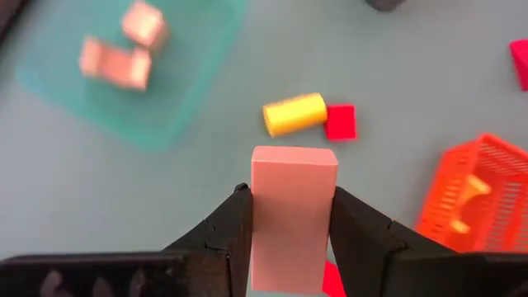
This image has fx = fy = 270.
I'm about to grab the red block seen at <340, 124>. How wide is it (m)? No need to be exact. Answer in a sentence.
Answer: The red block seen at <340, 124> has a width of 0.03 m.
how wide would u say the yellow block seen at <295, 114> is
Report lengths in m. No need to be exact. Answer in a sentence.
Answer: Measured across, the yellow block seen at <295, 114> comes to 0.03 m.
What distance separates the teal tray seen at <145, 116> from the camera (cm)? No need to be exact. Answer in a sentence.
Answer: The depth of the teal tray seen at <145, 116> is 28 cm.
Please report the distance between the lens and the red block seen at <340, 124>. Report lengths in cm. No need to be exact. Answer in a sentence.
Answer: The red block seen at <340, 124> lies at roughly 28 cm from the camera.
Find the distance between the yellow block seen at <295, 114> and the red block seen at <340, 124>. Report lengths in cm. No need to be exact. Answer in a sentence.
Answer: Measured in 3D, the distance from the yellow block seen at <295, 114> to the red block seen at <340, 124> is 5 cm.
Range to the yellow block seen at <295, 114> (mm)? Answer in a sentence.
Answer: Looking through the camera, the yellow block seen at <295, 114> is about 271 mm away.
